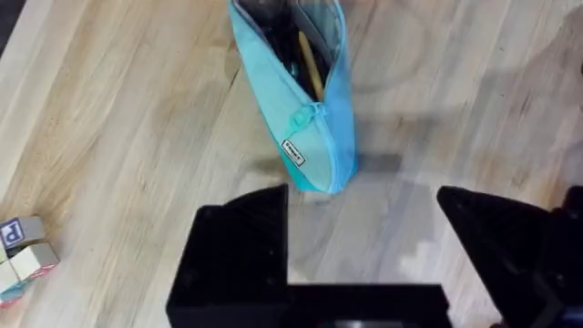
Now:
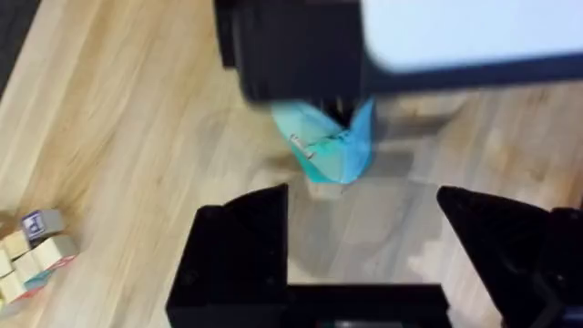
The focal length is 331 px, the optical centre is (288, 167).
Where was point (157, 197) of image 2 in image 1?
[141, 204]
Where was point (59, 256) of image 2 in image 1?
[38, 265]
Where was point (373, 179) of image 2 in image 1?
[360, 187]
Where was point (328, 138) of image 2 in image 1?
moved
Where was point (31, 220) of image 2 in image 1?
[9, 227]
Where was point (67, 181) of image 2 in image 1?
[48, 187]
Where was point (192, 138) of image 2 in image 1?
[178, 144]
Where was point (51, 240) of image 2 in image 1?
[30, 248]
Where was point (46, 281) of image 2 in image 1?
[24, 292]
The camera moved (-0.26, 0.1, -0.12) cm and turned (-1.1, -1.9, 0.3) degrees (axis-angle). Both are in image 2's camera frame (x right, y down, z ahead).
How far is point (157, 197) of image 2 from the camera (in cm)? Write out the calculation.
In image 1: (141, 204)
Lens distortion: small
Corrected for the turn = (141, 204) rotated by (1.1, 1.9, -0.3) degrees = (154, 198)
Disparity in x = 154 - 157 = -3 px, too small to triangulate
Depth ~ 42.2 cm
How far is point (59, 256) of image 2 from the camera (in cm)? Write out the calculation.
In image 1: (38, 265)
Lens distortion: small
Corrected for the turn = (38, 265) rotated by (1.1, 1.9, -0.3) degrees = (57, 257)
Disparity in x = 57 - 59 = -2 px, too small to triangulate
Depth ~ 40.0 cm
